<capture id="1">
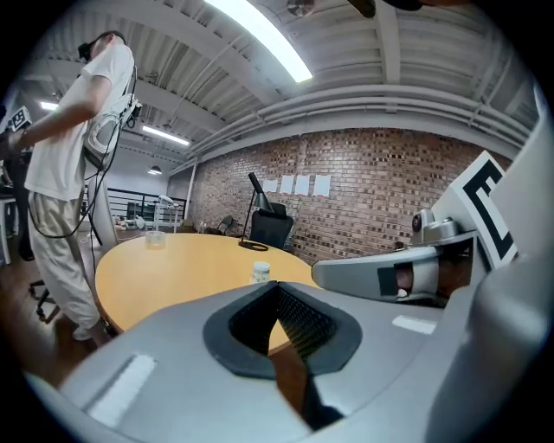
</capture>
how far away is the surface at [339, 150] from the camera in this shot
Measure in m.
1.59

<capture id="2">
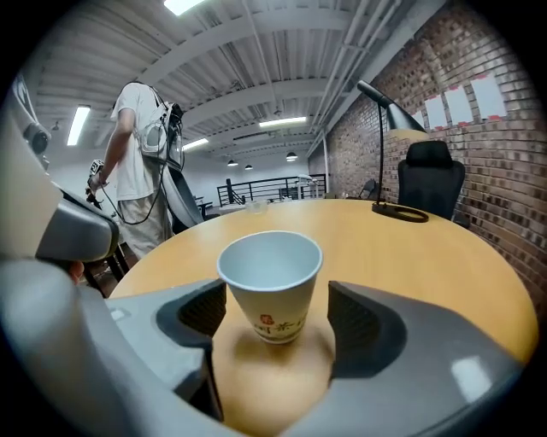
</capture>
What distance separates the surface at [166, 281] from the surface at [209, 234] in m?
0.23

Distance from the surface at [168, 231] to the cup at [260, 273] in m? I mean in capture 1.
4.09

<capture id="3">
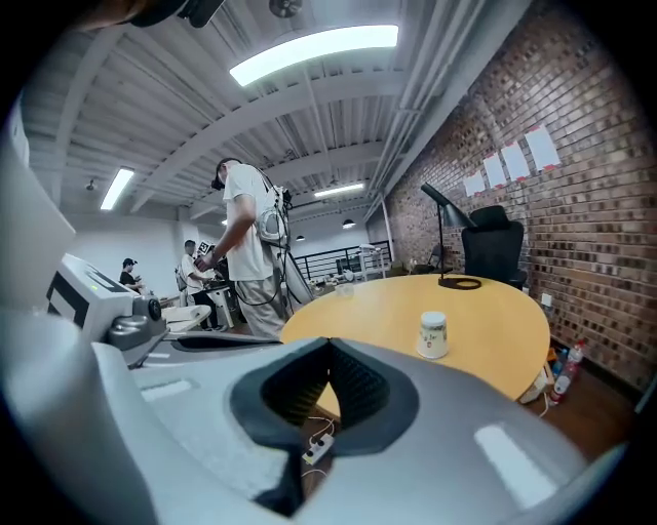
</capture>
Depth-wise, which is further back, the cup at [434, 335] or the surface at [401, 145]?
surface at [401, 145]

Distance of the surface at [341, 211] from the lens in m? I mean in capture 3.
4.84

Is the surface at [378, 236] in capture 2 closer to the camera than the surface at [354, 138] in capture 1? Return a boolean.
True

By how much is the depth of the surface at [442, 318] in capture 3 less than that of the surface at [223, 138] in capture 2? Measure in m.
3.61

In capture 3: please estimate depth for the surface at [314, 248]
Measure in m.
5.08

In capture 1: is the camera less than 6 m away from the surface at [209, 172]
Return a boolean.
True

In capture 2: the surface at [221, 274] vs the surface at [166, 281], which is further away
surface at [166, 281]

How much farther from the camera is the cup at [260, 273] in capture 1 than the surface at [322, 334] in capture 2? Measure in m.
0.29

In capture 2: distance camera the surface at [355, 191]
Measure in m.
2.58

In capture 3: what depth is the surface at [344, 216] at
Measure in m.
4.88

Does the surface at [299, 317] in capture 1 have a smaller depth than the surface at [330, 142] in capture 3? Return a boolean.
True

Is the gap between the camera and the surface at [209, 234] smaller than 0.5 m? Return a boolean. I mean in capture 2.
True

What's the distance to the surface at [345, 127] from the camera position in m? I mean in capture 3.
2.15

